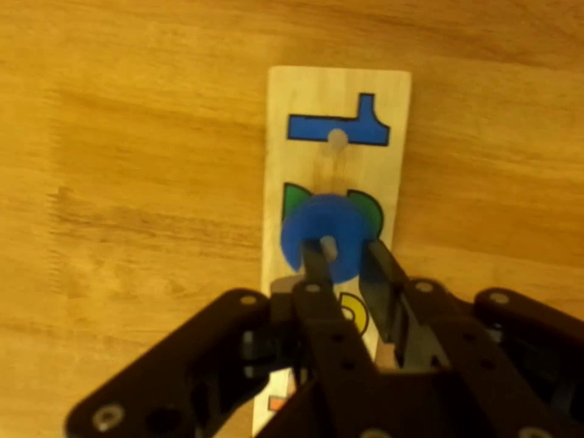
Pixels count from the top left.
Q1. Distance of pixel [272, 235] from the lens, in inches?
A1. 8 in

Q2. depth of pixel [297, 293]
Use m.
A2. 0.13 m

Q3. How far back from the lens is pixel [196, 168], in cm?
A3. 20 cm

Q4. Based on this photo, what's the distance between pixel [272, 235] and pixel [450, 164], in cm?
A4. 8 cm

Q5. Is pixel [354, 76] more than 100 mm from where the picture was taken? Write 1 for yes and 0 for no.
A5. 1

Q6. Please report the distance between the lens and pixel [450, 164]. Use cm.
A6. 18 cm

